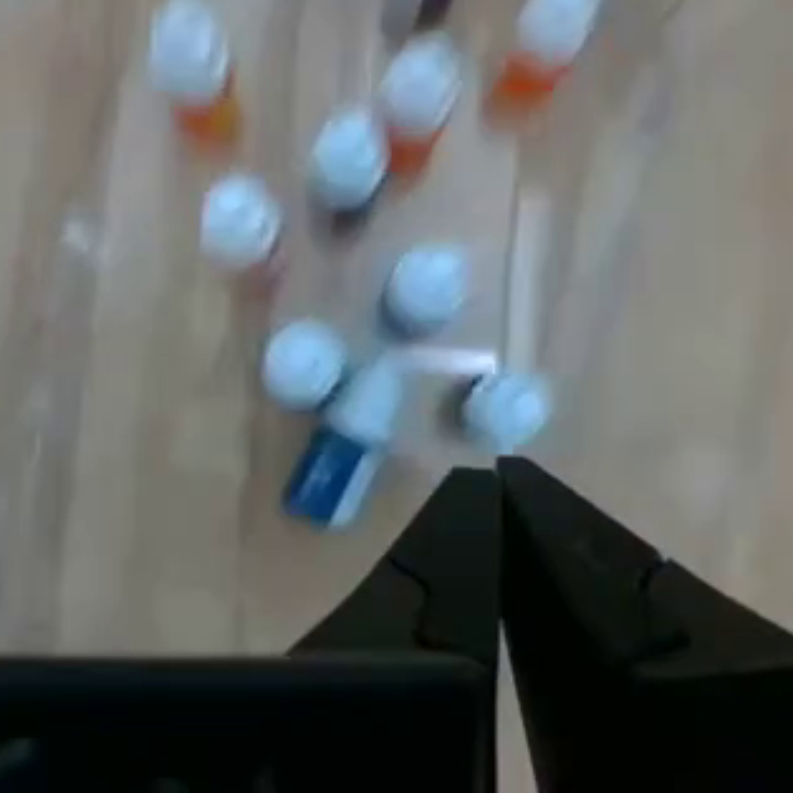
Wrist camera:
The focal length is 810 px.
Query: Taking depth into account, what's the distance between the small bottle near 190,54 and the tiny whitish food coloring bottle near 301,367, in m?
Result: about 0.07 m
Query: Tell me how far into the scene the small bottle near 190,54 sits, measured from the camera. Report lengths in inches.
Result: about 7 in
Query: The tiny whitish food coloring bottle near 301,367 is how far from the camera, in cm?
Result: about 17 cm
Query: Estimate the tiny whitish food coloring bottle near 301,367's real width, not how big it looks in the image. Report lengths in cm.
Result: about 2 cm
